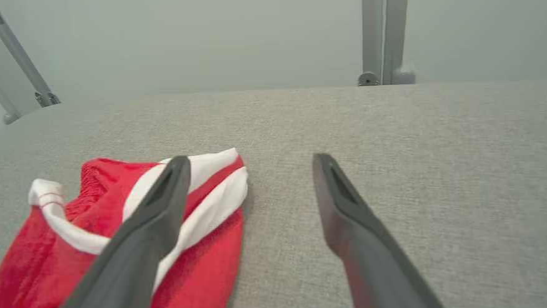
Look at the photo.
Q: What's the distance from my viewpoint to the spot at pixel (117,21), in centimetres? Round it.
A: 70 centimetres
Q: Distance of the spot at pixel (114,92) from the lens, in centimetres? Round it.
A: 86 centimetres
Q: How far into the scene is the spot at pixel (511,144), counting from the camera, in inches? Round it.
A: 10 inches
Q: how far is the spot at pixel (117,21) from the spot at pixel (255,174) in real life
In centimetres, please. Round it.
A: 66 centimetres
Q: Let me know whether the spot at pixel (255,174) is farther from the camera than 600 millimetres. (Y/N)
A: N
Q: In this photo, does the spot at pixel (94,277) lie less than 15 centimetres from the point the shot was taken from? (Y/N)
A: Y
